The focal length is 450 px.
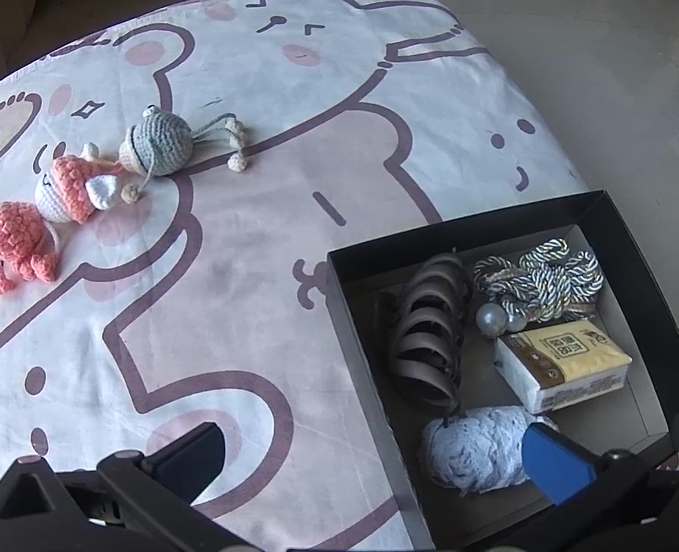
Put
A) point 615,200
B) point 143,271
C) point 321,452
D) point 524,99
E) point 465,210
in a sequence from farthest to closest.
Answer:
1. point 615,200
2. point 524,99
3. point 465,210
4. point 143,271
5. point 321,452

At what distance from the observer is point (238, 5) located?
0.44 meters

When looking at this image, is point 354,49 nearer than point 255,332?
No

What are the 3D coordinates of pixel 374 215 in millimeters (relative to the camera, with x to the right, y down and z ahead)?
(25, -43, 317)

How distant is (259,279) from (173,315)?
6.2cm

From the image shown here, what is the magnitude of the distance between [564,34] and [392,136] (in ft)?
2.35

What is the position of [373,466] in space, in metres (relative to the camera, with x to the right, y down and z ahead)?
(0.019, 0.110, 0.244)

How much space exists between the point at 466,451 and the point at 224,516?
0.14 metres

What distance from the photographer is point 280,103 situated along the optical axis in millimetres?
369

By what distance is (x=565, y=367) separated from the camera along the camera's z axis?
22.4 centimetres

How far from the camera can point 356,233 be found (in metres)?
0.31

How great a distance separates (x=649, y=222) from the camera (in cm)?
54.8

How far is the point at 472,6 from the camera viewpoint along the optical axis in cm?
77.7

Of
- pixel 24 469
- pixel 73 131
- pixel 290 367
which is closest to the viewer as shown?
pixel 24 469

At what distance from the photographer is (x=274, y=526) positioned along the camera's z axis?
226 mm

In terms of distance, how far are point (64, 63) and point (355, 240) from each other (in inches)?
16.17

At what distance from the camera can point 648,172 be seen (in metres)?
0.59

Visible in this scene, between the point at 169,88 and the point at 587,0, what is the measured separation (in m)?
1.08

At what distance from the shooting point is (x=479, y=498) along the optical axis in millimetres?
232

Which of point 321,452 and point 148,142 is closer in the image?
point 321,452

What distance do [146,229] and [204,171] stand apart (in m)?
0.06

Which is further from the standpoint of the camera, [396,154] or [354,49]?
[354,49]

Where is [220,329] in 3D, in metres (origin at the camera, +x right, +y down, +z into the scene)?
(-0.076, 0.033, 0.277)
